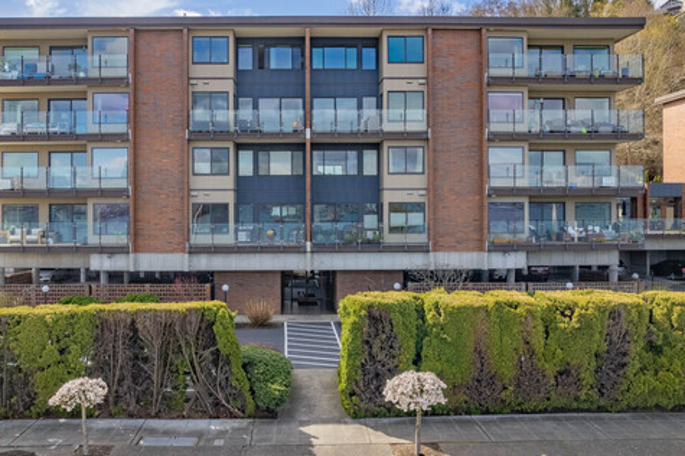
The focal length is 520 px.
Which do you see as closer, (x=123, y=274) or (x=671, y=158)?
(x=123, y=274)

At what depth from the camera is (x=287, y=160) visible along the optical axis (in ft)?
82.3

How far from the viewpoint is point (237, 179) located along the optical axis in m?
24.8

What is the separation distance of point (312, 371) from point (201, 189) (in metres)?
11.5

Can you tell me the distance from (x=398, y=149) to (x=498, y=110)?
490cm

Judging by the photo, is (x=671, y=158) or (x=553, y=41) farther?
(x=671, y=158)

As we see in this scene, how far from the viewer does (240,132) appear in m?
23.4

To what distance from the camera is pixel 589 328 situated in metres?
13.0

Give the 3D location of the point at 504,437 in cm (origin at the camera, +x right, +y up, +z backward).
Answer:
(343, -447, -1160)

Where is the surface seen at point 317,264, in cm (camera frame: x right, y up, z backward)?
(-116, -166, -2369)

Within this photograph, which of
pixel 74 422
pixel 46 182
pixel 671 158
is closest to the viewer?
pixel 74 422

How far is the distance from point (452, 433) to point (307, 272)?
14.8m

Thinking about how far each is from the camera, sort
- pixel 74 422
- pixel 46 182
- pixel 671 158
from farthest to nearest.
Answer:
pixel 671 158 > pixel 46 182 > pixel 74 422

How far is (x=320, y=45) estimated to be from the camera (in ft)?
82.6

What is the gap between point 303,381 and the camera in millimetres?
14934

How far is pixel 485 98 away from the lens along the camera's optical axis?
2418 centimetres

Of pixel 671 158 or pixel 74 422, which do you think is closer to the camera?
pixel 74 422

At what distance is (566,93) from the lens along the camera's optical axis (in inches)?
1029

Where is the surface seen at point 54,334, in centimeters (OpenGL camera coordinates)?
(-681, -250, -1183)

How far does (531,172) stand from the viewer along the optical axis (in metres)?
24.4

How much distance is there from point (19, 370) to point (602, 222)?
23955mm

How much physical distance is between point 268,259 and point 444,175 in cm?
902

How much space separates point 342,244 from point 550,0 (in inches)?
2018
